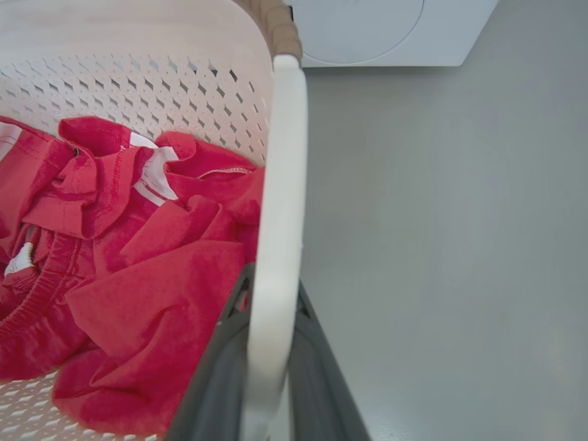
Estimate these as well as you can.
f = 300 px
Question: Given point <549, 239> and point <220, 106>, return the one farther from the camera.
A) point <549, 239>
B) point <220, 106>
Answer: A

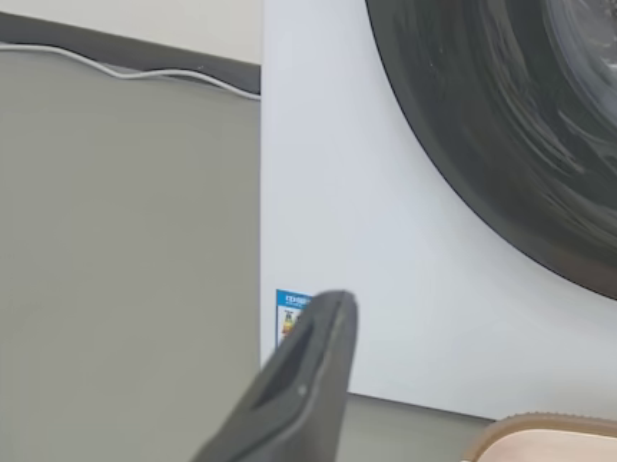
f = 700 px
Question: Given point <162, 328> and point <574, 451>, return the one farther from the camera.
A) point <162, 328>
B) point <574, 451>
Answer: A

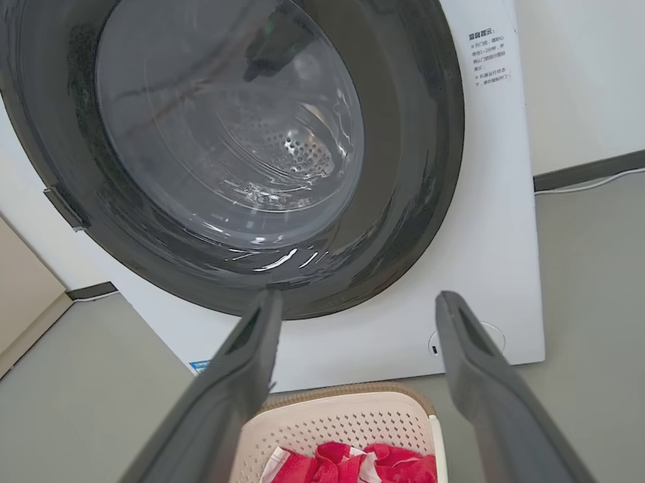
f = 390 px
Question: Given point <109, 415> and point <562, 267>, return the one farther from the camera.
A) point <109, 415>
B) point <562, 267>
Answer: A

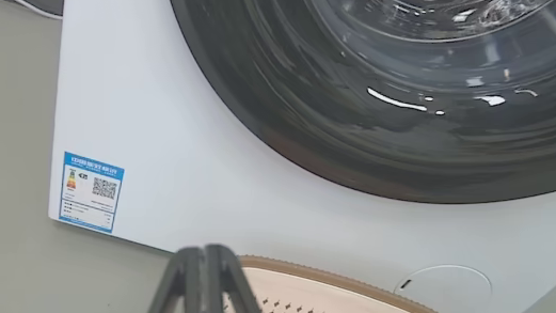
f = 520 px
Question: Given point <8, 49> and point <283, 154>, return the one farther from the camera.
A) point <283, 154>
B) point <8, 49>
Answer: B

